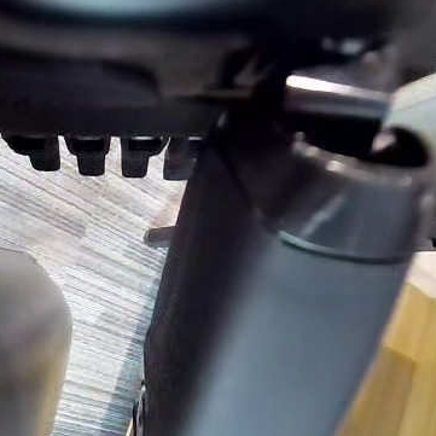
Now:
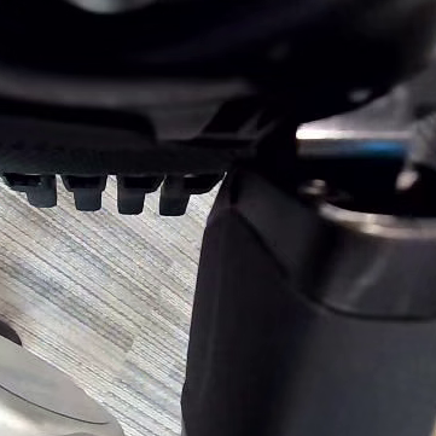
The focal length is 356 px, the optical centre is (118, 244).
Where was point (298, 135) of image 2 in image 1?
moved
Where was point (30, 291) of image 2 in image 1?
out of view
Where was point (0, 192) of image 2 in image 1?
out of view
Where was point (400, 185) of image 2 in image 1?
on the gripper
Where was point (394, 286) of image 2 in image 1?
on the gripper
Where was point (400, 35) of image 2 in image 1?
on the gripper
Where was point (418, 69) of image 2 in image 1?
on the gripper
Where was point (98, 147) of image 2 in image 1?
on the gripper
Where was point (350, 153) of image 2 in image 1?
on the gripper
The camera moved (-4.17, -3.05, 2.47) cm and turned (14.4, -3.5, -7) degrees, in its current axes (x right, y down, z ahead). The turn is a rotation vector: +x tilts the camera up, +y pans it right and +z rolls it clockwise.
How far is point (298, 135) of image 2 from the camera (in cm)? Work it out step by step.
Match in image 1: it moved, so can't triangulate
Depth by eye ≈ 4.9 cm
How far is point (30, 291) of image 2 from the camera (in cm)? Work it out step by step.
Match in image 1: out of view, so can't triangulate
Depth by eye ≈ 45.3 cm
